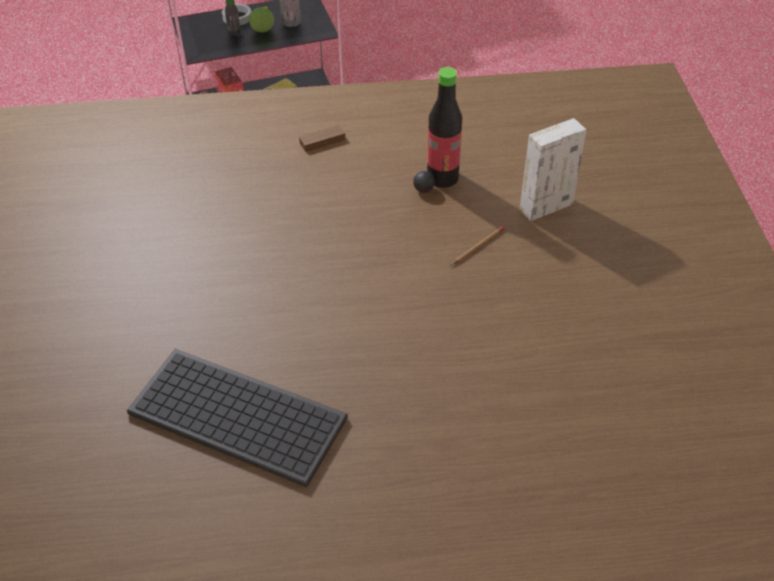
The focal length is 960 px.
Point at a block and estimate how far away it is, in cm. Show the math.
Pixel: (322, 138)
Endpoints: (300, 144), (344, 131)
Apparent size = sqrt((344 - 300)**2 + (144 - 131)**2) = 46 px
Actual size ~ 8.9 cm
Depth = focal length * actual size / apparent size = 960 * 8.9 / 46 = 185.7 cm
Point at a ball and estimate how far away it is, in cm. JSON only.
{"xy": [423, 181], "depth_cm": 173.3}
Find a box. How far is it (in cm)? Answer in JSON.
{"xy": [551, 169], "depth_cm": 163.9}
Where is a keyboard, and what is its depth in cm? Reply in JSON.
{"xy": [239, 416], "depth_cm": 141.0}
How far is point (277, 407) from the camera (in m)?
1.417
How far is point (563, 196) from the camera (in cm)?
170.7
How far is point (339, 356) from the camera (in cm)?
150.4
